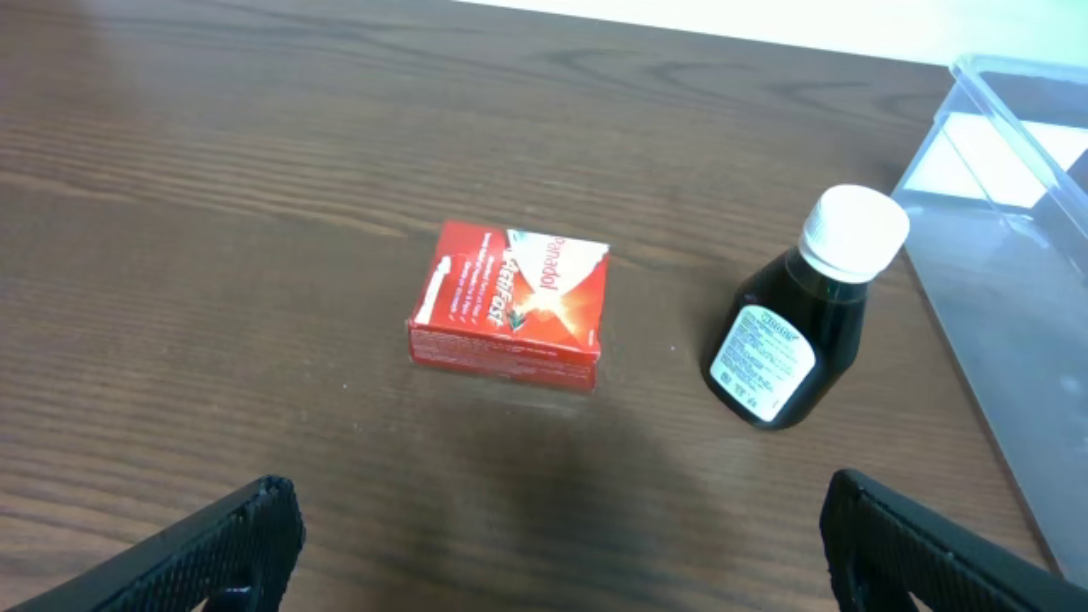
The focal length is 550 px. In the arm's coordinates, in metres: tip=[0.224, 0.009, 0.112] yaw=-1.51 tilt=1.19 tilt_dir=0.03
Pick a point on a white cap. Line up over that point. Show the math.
White cap: pixel (854, 232)
Spot straight below the gripper: below the picture
Gap right in the picture: about 0.102 m
Gap up in the picture: about 0.102 m
Picture right, in the arm's axes = (cos(yaw), sin(yaw)) = (cos(-1.51), sin(-1.51)) = (0.061, -0.998)
Picture up, in the arm's axes = (-sin(yaw), cos(yaw)) = (0.998, 0.061)
Move = gap right * picture right + gap up * picture up = 0.102 * (0.061, -0.998) + 0.102 * (0.998, 0.061) = (0.108, -0.096) m
Target = tip + move = (0.224, 0.009) + (0.108, -0.096) = (0.332, -0.087) m
Length of the move = sqrt(0.108^2 + (-0.096)^2) = 0.144 m
Lined up already (within 0.02 m)? 0.144 >= 0.02, so no
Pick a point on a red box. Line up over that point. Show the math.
Red box: pixel (509, 305)
Spot straight below the gripper: below the picture
Gap right in the picture: about -0.008 m
Gap up in the picture: about 0.129 m
Picture right, in the arm's axes = (cos(yaw), sin(yaw)) = (cos(-1.51), sin(-1.51)) = (0.061, -0.998)
Picture up, in the arm's axes = (-sin(yaw), cos(yaw)) = (0.998, 0.061)
Move = gap right * picture right + gap up * picture up = -0.008 * (0.061, -0.998) + 0.129 * (0.998, 0.061) = (0.128, 0.016) m
Target = tip + move = (0.224, 0.009) + (0.128, 0.016) = (0.352, 0.025) m
Length of the move = sqrt(0.128^2 + 0.016^2) = 0.129 m
Lined up already (within 0.02 m)? 0.129 >= 0.02, so no
